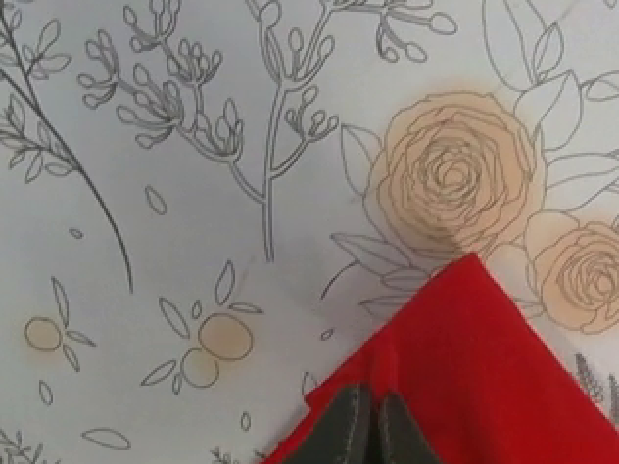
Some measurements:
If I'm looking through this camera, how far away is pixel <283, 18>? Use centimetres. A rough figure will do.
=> About 17 centimetres.
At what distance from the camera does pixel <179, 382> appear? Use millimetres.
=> About 185 millimetres.
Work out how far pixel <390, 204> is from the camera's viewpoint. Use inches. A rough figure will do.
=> About 7 inches.
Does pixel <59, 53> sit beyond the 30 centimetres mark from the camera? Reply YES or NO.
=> NO.
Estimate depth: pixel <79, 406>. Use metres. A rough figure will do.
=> About 0.19 metres.
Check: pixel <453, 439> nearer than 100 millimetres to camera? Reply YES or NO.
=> NO.
